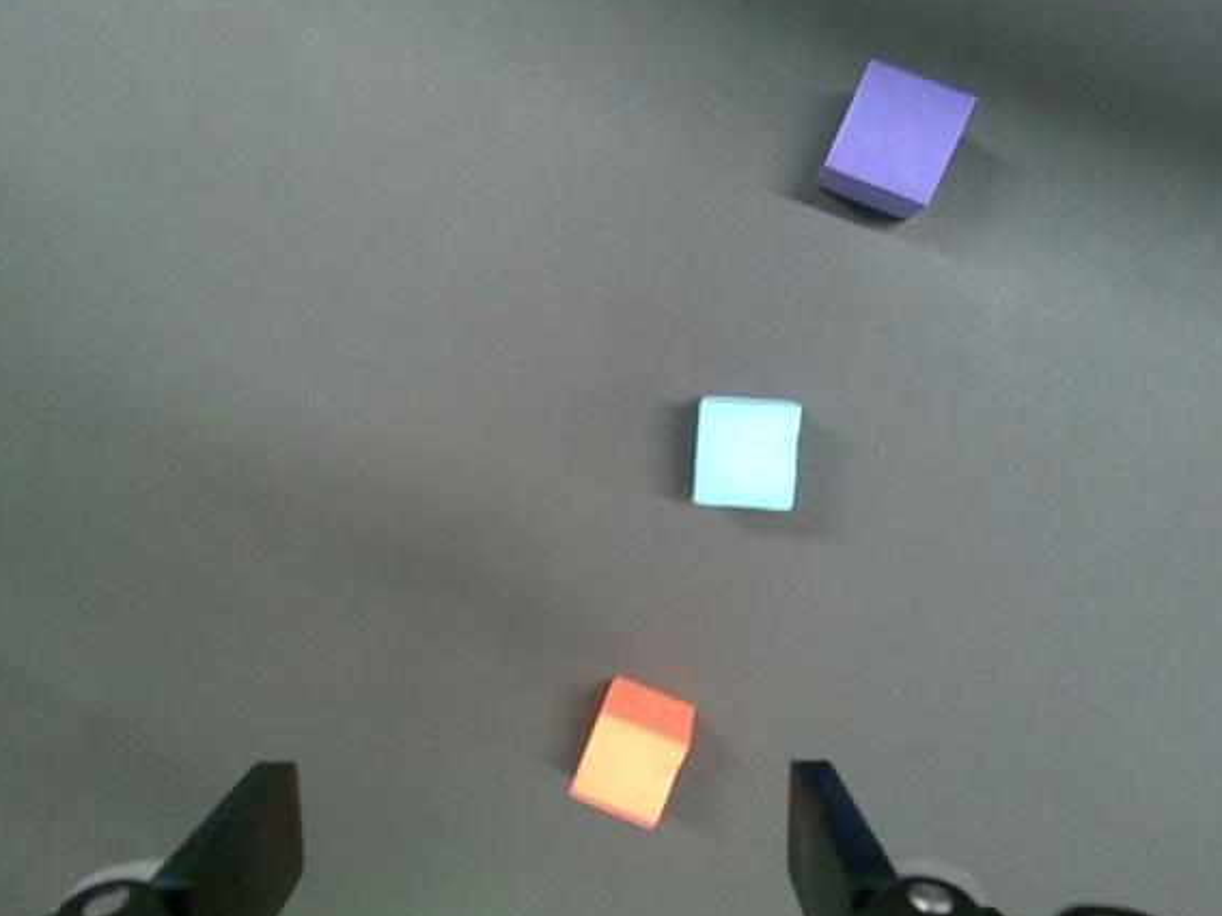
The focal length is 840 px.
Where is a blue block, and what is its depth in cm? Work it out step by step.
Location: (746, 449)
Opposite edges: (743, 510), (750, 396)
Size in pixels = √((750 − 743)² + (510 − 396)²) = 114 px
Physical size ≈ 6.9 cm
Depth = focal length × physical size ÷ size in pixels = 840 × 6.9 ÷ 114 = 50.8 cm
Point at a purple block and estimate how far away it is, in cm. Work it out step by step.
Location: (893, 139)
Opposite edges: (842, 118), (949, 165)
Size in pixels = √((949 − 842)² + (165 − 118)²) = 117 px
Physical size ≈ 6.4 cm
Depth = focal length × physical size ÷ size in pixels = 840 × 6.4 ÷ 117 = 45.9 cm
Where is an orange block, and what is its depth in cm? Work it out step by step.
Location: (632, 753)
Opposite edges: (608, 814), (659, 693)
Size in pixels = √((659 − 608)² + (814 − 693)²) = 131 px
Physical size ≈ 8.8 cm
Depth = focal length × physical size ÷ size in pixels = 840 × 8.8 ÷ 131 = 56.4 cm
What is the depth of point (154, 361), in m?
0.622
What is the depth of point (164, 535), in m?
0.643
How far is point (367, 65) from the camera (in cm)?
55.8
